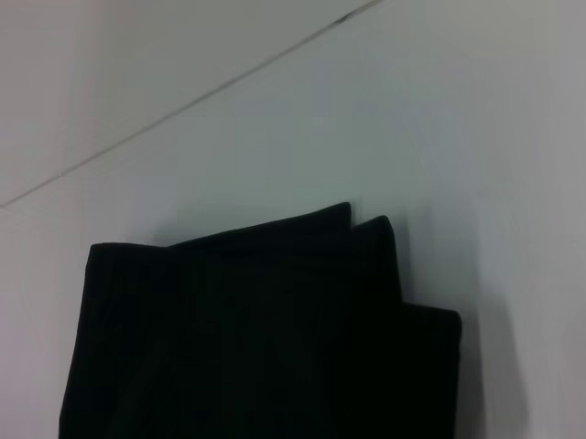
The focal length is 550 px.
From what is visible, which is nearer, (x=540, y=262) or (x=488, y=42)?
(x=540, y=262)

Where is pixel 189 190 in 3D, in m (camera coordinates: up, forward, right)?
(0.023, 0.419, -0.083)

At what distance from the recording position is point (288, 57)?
1.279 feet

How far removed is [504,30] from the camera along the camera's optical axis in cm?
28.2

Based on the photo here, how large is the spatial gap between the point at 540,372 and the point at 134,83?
0.451 metres

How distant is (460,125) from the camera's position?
28.0 cm

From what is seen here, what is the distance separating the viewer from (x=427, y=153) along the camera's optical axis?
0.288m

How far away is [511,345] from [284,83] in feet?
0.767

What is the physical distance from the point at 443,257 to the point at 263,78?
0.678ft

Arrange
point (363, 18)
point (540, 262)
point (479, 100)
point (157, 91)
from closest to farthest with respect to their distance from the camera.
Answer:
point (540, 262) < point (479, 100) < point (363, 18) < point (157, 91)

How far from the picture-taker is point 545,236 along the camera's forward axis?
236 millimetres

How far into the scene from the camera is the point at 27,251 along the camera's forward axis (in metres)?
0.572

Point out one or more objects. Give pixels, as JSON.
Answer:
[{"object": "shirt", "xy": [257, 330]}]

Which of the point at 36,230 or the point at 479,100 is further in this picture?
the point at 36,230

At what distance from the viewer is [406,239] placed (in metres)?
0.279

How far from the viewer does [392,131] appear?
30.7cm

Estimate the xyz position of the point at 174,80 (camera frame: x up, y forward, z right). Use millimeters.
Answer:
(124, 488, -109)
